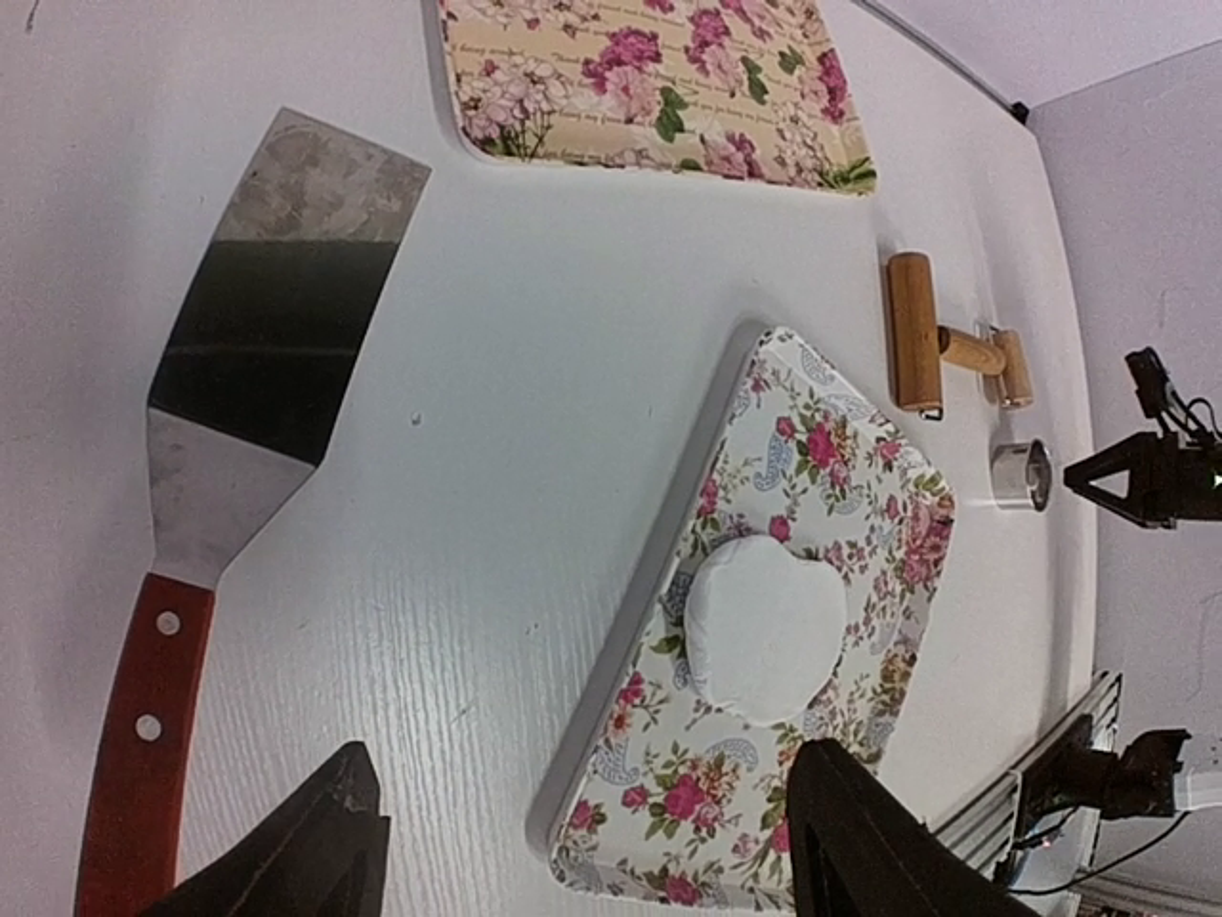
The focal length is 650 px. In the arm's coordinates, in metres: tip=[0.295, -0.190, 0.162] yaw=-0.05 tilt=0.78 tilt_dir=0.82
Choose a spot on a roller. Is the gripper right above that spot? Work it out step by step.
Roller: at (923, 342)
Going straight down, the gripper lands at: (370, 629)
Offset right in the image ≈ 0.326 m
Offset up in the image ≈ 0.153 m
Image right, in the arm's axes = (cos(yaw), sin(yaw)) = (cos(-0.05), sin(-0.05)) = (0.999, -0.050)
Image up, in the arm's axes = (-sin(yaw), cos(yaw)) = (0.050, 0.999)
Move = offset right × image right + offset up × image up = 0.326 × (0.999, -0.050) + 0.153 × (0.050, 0.999) = (0.333, 0.137) m
New position = tip + move = (0.295, -0.190) + (0.333, 0.137) = (0.628, -0.053) m
Length of the move = √(0.333² + 0.137²) = 0.360 m
Lined up (within 0.02 m)? 0.360 ≥ 0.02, so no
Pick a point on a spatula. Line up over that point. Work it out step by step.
Spatula: at (252, 377)
Going straight down, the gripper lands at: (370, 629)
Offset right in the image ≈ -0.048 m
Offset up in the image ≈ 0.092 m
Image right, in the arm's axes = (cos(yaw), sin(yaw)) = (cos(-0.05), sin(-0.05)) = (0.999, -0.050)
Image up, in the arm's axes = (-sin(yaw), cos(yaw)) = (0.050, 0.999)
Move = offset right × image right + offset up × image up = -0.048 × (0.999, -0.050) + 0.092 × (0.050, 0.999) = (-0.043, 0.094) m
New position = tip + move = (0.295, -0.190) + (-0.043, 0.094) = (0.252, -0.096) m
Length of the move = √((-0.043)² + 0.094²) = 0.103 m
Lined up before moving (within 0.02 m)? 0.103 ≥ 0.02, so no
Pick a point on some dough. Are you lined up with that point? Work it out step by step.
Dough: at (766, 616)
Going straight down, the gripper lands at: (370, 629)
Offset right in the image ≈ 0.188 m
Offset up in the image ≈ -0.006 m
Image right, in the arm's axes = (cos(yaw), sin(yaw)) = (cos(-0.05), sin(-0.05)) = (0.999, -0.050)
Image up, in the arm's axes = (-sin(yaw), cos(yaw)) = (0.050, 0.999)
Move = offset right × image right + offset up × image up = 0.188 × (0.999, -0.050) + (-0.006) × (0.050, 0.999) = (0.188, -0.015) m
New position = tip + move = (0.295, -0.190) + (0.188, -0.015) = (0.483, -0.205) m
Length of the move = √(0.188² + (-0.015)²) = 0.189 m
Lined up (within 0.02 m)? 0.189 ≥ 0.02, so no
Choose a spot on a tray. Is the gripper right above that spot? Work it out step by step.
Tray: at (673, 812)
Going straight down, the gripper lands at: (370, 629)
Offset right in the image ≈ 0.141 m
Offset up in the image ≈ -0.104 m
Image right, in the arm's axes = (cos(yaw), sin(yaw)) = (cos(-0.05), sin(-0.05)) = (0.999, -0.050)
Image up, in the arm's axes = (-sin(yaw), cos(yaw)) = (0.050, 0.999)
Move = offset right × image right + offset up × image up = 0.141 × (0.999, -0.050) + (-0.104) × (0.050, 0.999) = (0.136, -0.111) m
New position = tip + move = (0.295, -0.190) + (0.136, -0.111) = (0.431, -0.301) m
Length of the move = √(0.136² + (-0.111)²) = 0.176 m
Lined up (within 0.02 m)? 0.176 ≥ 0.02, so no
